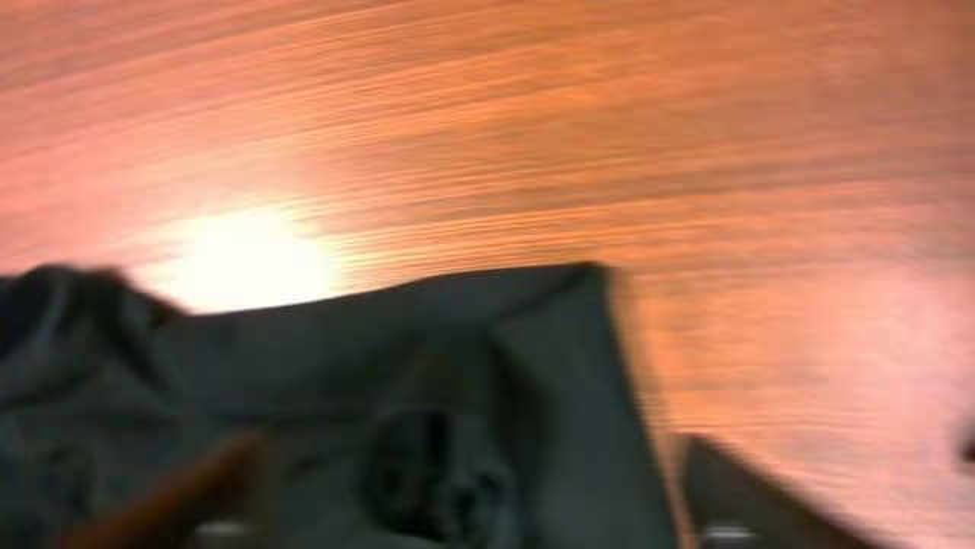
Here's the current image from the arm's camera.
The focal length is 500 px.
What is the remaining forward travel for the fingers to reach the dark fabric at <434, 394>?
0.143 m

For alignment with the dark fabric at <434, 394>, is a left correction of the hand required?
Yes

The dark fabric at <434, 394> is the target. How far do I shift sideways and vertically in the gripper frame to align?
0.026 m left, 0.098 m down

